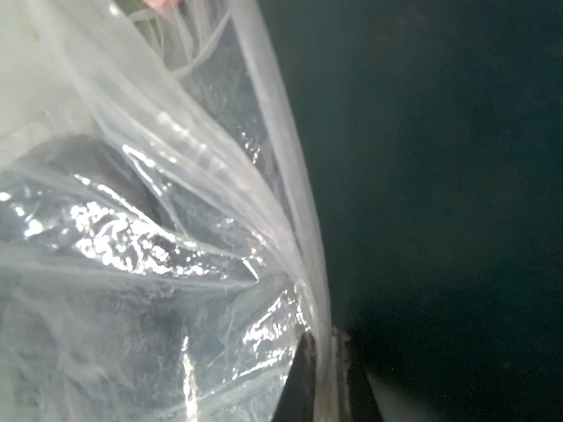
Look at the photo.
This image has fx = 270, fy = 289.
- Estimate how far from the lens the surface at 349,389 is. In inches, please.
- Roughly 2.7 inches from the viewpoint.
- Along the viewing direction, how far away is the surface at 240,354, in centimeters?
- I'd estimate 11.0 centimeters.
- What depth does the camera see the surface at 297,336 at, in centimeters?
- That's 10.0 centimeters.
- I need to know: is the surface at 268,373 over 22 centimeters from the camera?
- no
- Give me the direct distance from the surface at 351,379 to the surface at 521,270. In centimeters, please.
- Looks like 4.9 centimeters.
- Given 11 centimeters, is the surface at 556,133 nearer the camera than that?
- yes
